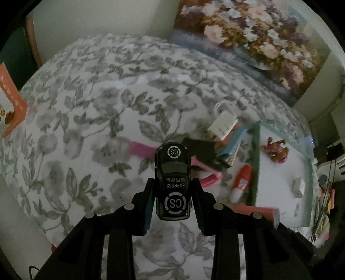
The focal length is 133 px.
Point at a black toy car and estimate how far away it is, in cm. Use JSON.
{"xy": [173, 183], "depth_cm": 10.0}
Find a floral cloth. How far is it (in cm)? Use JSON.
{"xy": [97, 112], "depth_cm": 22.4}
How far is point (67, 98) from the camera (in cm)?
22.4
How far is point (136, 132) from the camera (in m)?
0.222
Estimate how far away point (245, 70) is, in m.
0.377
